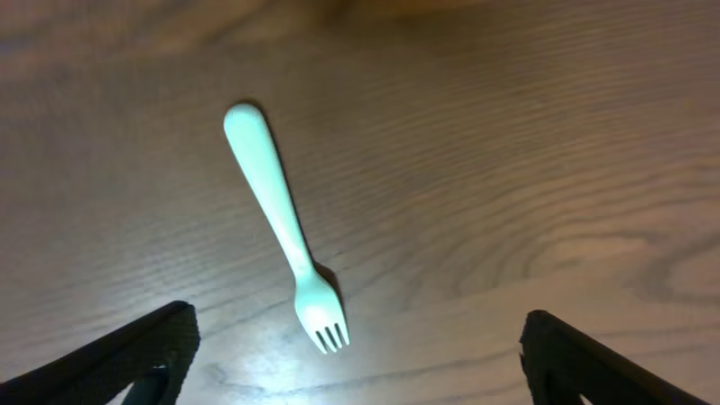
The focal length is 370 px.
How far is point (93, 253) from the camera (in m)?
0.202
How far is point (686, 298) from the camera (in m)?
0.275
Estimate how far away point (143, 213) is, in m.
0.203
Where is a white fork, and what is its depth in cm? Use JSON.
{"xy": [318, 308], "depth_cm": 22.0}
